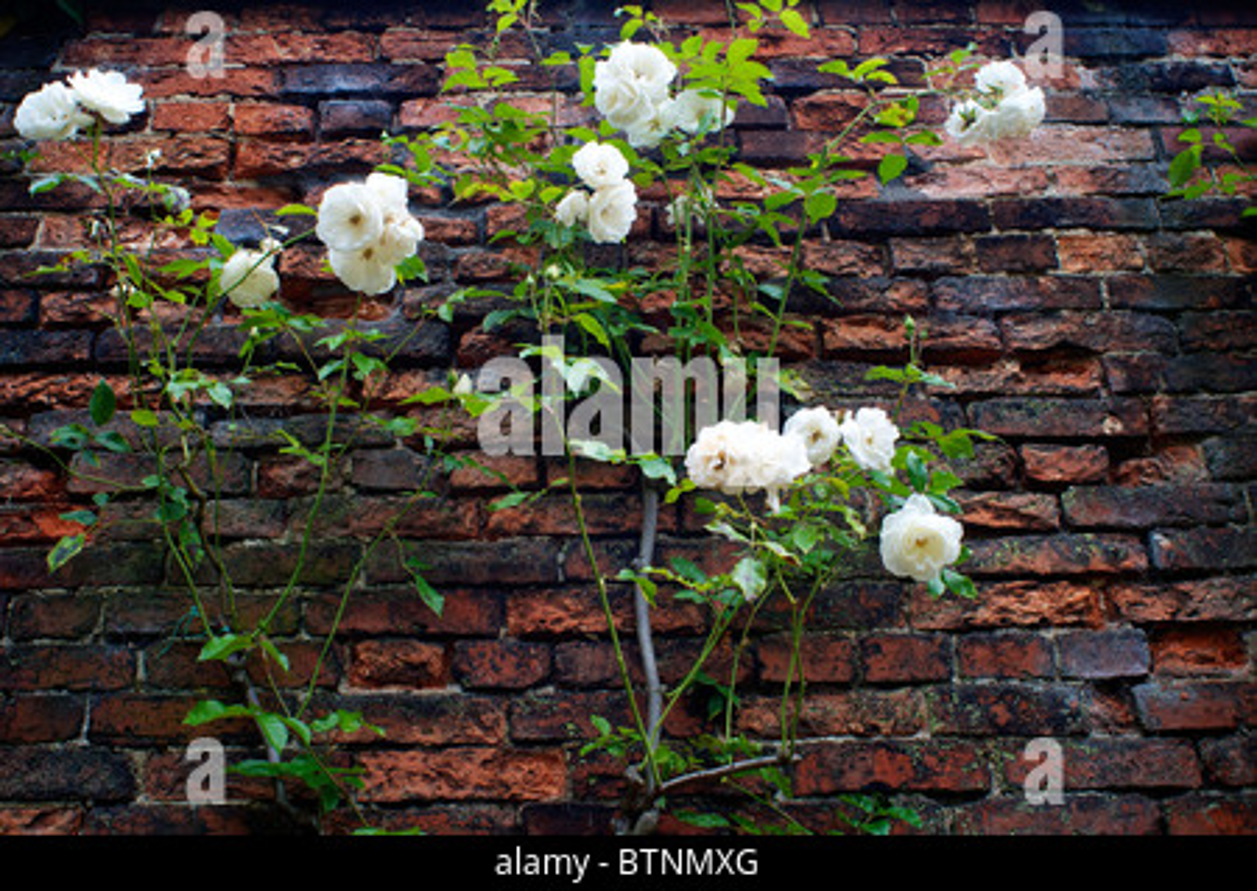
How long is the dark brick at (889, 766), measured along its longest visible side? 0.21 m.
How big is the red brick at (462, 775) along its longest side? 0.23 m.
